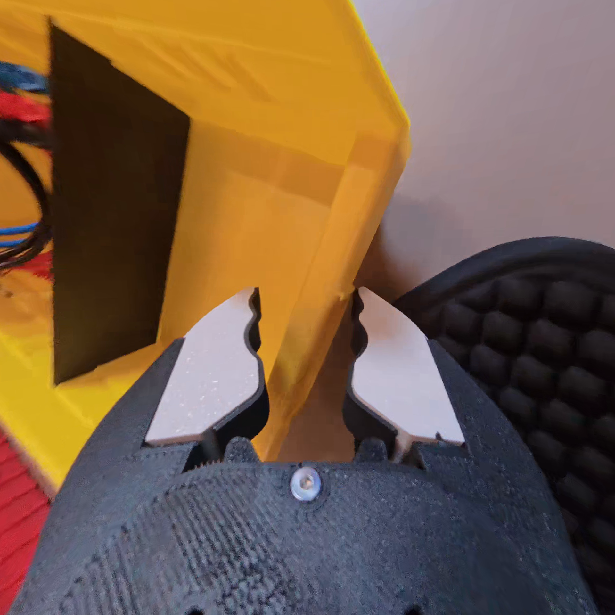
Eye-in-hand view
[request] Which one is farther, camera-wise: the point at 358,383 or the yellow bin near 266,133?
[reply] yellow bin near 266,133
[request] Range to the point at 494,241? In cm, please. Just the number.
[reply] 12.1
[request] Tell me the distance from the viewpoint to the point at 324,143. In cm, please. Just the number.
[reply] 12.8
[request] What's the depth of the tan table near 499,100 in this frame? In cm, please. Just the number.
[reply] 11.1
